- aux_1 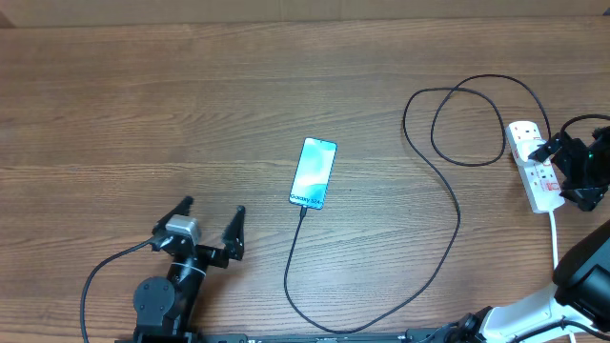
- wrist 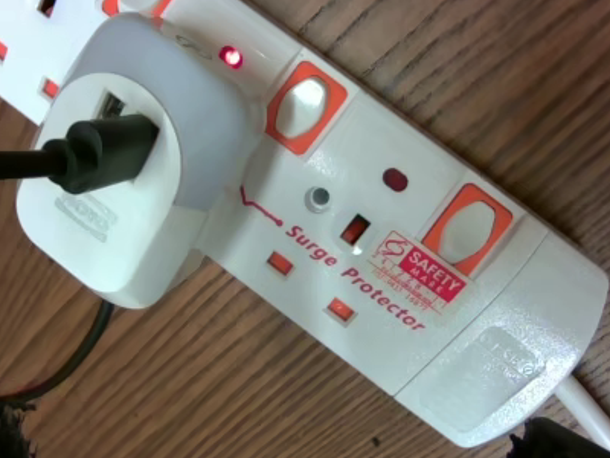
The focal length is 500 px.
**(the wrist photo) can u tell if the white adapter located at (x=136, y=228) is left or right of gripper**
left

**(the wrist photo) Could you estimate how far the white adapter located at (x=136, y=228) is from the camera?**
11.2 centimeters

